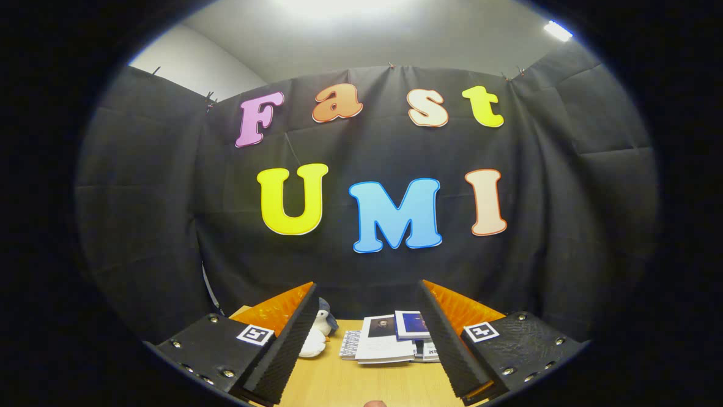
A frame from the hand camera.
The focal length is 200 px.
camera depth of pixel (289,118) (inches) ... 34
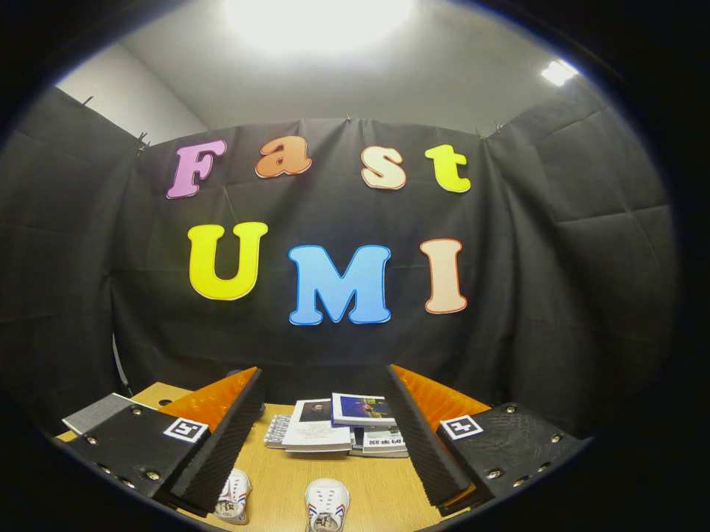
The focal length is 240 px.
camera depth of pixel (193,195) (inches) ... 34
